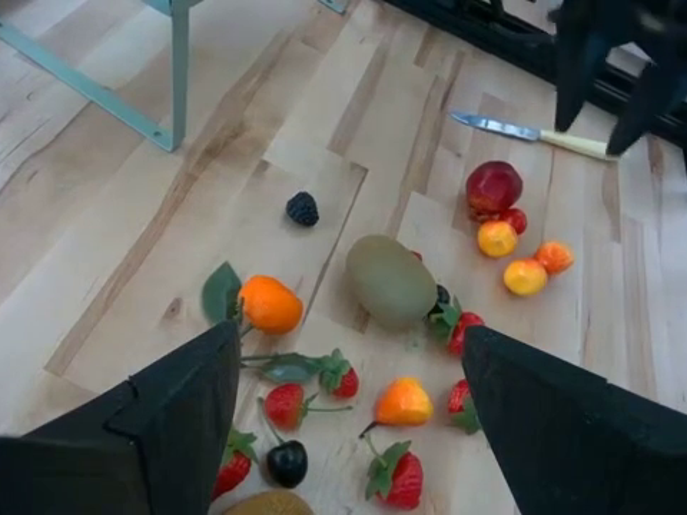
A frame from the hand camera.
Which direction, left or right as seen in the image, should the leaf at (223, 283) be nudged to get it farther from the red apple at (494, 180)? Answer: Left
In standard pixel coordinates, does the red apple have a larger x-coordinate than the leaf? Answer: Yes
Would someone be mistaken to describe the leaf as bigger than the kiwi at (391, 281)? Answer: Yes
